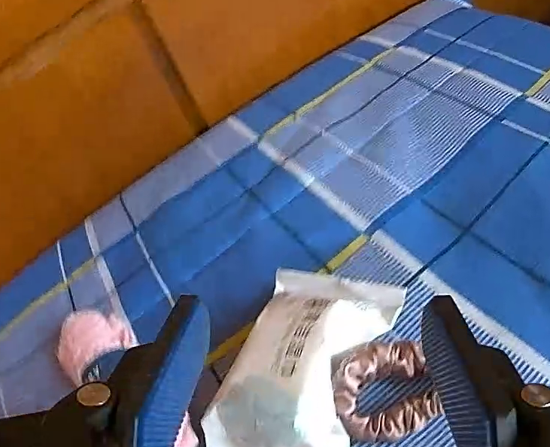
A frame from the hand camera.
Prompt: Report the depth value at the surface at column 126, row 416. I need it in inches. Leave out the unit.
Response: 3.0

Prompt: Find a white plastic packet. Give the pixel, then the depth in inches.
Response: column 287, row 385, 7.9 in

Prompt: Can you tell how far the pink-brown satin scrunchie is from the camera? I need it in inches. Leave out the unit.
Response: 8.8

